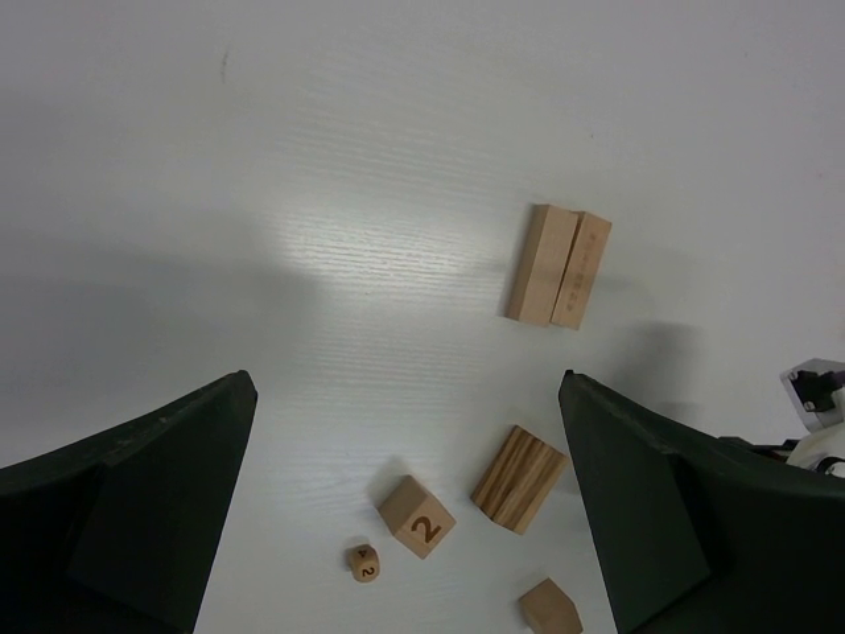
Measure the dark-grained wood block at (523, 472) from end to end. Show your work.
Actual size ~ 5.8 cm
Edge pixels: (493, 521), (542, 442)
Size in pixels = sqrt((542 - 493)**2 + (521 - 442)**2) = 93 px
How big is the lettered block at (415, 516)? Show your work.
Actual size ~ 4.1 cm
Edge pixels: (389, 494), (441, 539)
Size in pixels = sqrt((441 - 389)**2 + (539 - 494)**2) = 69 px
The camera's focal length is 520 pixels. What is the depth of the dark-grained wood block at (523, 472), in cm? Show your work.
Distance = focal length * actual size / size in pixels = 520 * 5.8 / 93 = 32.4 cm
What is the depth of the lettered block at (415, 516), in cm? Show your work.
Distance = focal length * actual size / size in pixels = 520 * 4.1 / 69 = 30.9 cm
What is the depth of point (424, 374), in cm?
31.9
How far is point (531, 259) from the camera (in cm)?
32.5
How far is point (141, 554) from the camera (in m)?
0.09
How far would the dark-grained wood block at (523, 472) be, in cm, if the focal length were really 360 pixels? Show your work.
Distance = focal length * actual size / size in pixels = 360 * 5.8 / 93 = 22.5 cm
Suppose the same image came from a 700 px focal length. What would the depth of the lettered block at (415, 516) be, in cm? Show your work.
Distance = focal length * actual size / size in pixels = 700 * 4.1 / 69 = 41.6 cm
